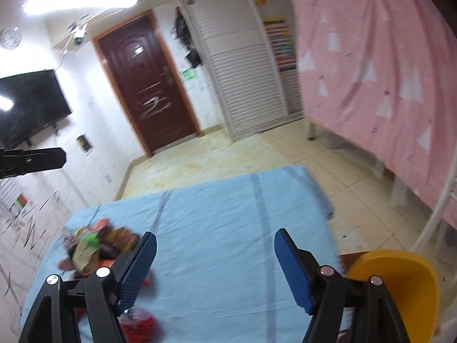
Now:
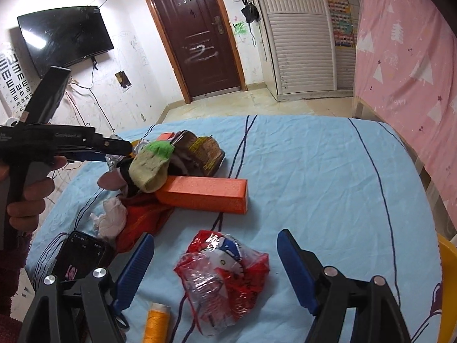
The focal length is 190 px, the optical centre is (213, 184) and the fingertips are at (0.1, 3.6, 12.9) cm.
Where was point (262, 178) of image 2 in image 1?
[164, 255]
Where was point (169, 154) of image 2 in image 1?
[97, 245]
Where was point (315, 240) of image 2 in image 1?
[194, 302]
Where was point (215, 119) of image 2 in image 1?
[142, 198]
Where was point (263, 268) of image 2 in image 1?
[148, 324]
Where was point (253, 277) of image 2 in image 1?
[140, 329]
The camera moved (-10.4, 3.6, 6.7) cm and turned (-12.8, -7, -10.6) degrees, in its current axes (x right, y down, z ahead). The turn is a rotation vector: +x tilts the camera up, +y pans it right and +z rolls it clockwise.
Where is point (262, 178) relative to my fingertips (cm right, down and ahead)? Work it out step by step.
In image 1: (164, 255)
Lens distortion: too large to triangulate
Depth: about 20.7 cm
Right of the camera = (x - centre x) * depth / focal length = (262 - 213) * 20.7 / 190 = 5.3 cm
Down from the camera = (y - centre y) * depth / focal length = (178 - 184) * 20.7 / 190 = -0.7 cm
Offset = (right, down, depth) - fingertips = (5.3, -0.7, 20.7) - (0.1, 3.6, 12.9) = (5.2, -4.3, 7.8) cm
Between the fingers? no
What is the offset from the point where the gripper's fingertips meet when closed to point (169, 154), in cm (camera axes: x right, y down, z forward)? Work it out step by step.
In image 1: (97, 245)
Lens distortion: too large to triangulate
Depth: about 18.8 cm
Right of the camera: about -4.6 cm
Down from the camera: about -3.1 cm
Offset = (right, down, depth) - fingertips = (-4.6, -3.1, 18.8) - (0.1, 3.6, 12.9) = (-4.7, -6.7, 5.9) cm
Between the fingers? no
